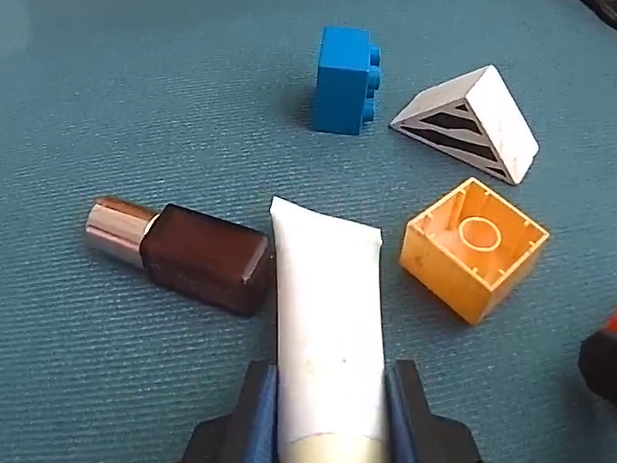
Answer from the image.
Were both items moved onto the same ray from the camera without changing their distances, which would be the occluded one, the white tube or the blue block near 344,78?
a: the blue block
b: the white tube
a
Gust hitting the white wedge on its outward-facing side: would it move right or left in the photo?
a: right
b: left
b
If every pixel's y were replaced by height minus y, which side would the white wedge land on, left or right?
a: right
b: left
a
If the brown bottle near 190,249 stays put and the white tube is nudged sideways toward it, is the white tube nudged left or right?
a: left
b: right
a
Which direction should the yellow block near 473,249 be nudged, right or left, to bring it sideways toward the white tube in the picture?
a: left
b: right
a
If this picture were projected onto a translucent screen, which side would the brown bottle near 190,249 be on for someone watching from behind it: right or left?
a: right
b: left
a
